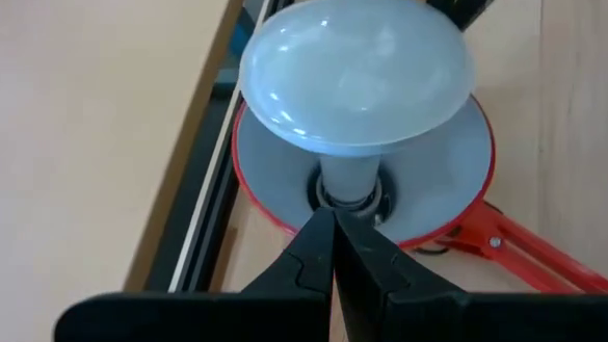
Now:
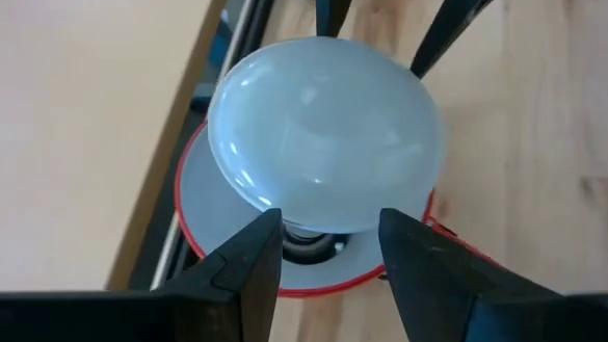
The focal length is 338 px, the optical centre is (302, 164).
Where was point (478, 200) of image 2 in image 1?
[509, 185]
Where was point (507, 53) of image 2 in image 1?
[543, 36]
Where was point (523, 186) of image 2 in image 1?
[556, 172]
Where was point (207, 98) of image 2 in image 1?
[229, 83]
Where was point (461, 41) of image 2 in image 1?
[495, 23]
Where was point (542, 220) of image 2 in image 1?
[575, 207]
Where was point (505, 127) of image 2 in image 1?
[539, 112]
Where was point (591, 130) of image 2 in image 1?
out of view
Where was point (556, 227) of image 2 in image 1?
[590, 213]
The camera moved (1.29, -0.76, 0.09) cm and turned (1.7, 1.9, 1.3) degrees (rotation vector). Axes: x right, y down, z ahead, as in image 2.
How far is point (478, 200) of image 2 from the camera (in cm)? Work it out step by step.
Same point in image 1: (509, 185)
Lens distortion: small
Corrected for the turn = (509, 185) rotated by (-1.7, -1.9, -1.3) degrees = (495, 190)
Disparity in x = 495 − 478 = 17 px
Pixels from centre = 495 − 302 = 193 px
Depth = (focal length × move right − pixels from centre × move ahead) ÷ disparity = (338 × 1.29 − 193 × 0.09) ÷ 17 = (436.02 − 17.37) ÷ 17 = 418.65 ÷ 17 = 24.6 cm
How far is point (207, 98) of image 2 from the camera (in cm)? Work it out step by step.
Same point in image 1: (229, 83)
Lens distortion: small
Corrected for the turn = (229, 83) rotated by (-1.7, -1.9, -1.3) degrees = (216, 95)
Disparity in x = 216 − 207 = 9 px, too small to triangulate
Depth by eye ≈ 37.4 cm
